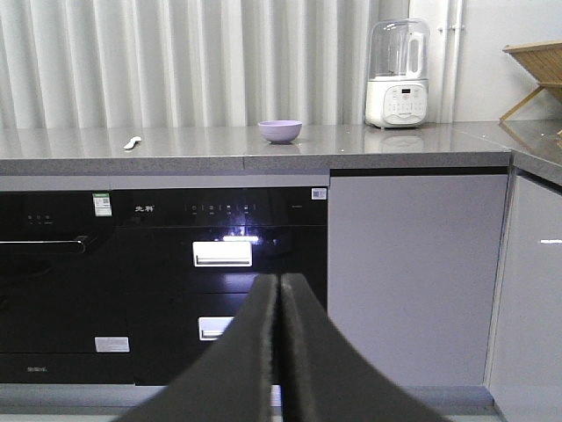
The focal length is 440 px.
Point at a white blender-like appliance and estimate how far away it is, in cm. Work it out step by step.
Position in the image: (397, 85)
Opposite edges: (396, 127), (398, 20)
Span in the image = √((398 - 396)² + (127 - 20)²) = 107 px
Actual span ≈ 35.4 cm
Depth = focal length · actual span / span in the image = 440 · 35.4 / 107 = 145.6 cm
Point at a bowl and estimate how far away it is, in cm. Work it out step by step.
Position in the image: (276, 131)
Opposite edges: (261, 131), (299, 131)
Span in the image = 299 - 261 = 38 px
Actual span ≈ 10.9 cm
Depth = focal length · actual span / span in the image = 440 · 10.9 / 38 = 126.2 cm
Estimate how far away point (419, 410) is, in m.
0.063
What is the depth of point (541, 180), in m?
0.999
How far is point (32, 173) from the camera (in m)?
1.150
